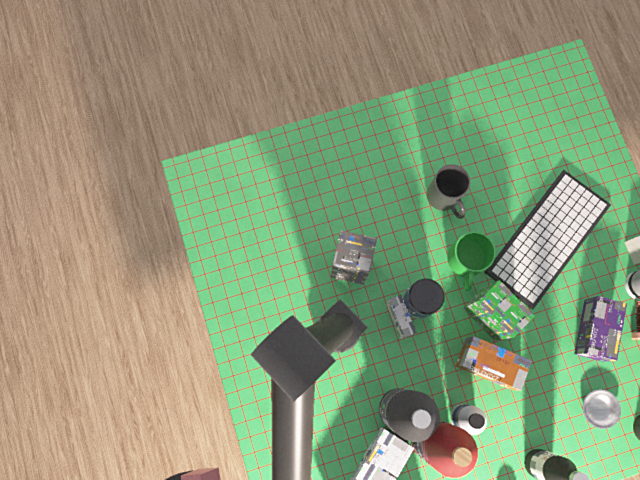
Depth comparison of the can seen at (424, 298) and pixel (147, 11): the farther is pixel (147, 11).
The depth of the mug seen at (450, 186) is 1.50 m.
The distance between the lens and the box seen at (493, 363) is 1.36 m.
